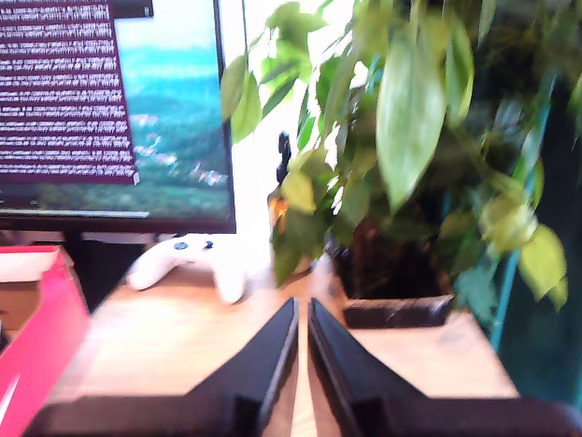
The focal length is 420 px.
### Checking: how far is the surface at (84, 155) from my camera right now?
Around 447mm.

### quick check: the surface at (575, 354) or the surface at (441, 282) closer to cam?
The surface at (441, 282).

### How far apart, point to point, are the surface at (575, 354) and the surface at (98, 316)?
Around 641mm.

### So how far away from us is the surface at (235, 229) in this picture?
Around 465mm.

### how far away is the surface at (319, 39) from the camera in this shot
Around 459mm.

